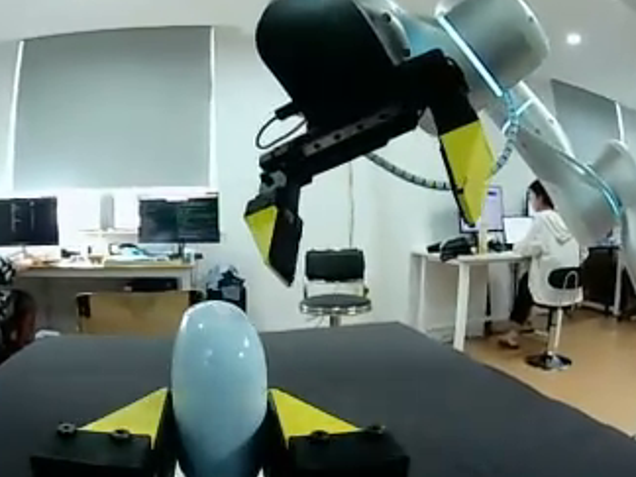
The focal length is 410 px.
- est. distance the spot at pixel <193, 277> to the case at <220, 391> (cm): 236.0
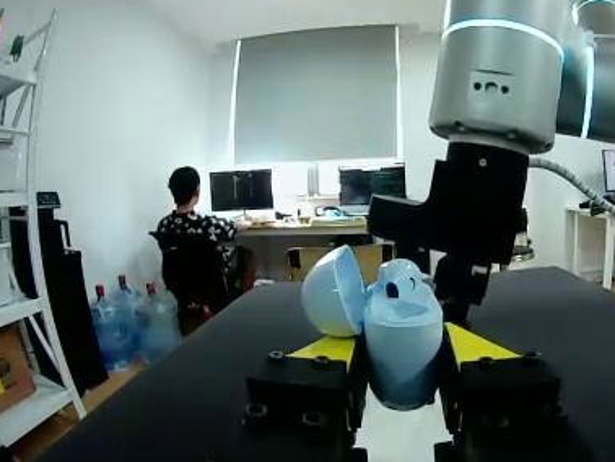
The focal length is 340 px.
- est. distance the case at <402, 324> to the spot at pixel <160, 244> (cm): 215.1
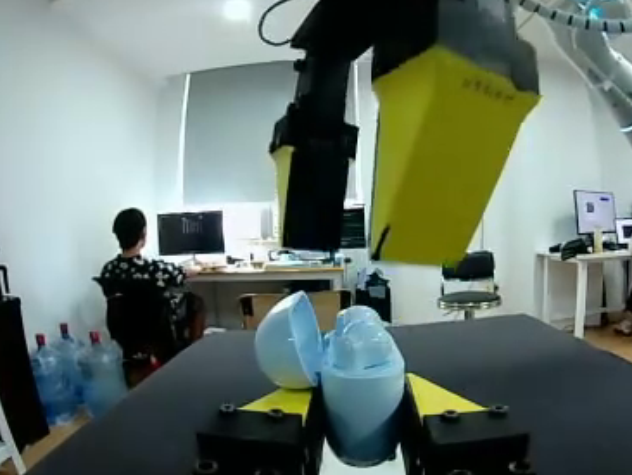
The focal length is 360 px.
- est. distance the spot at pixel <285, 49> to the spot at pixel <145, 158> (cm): 149.9
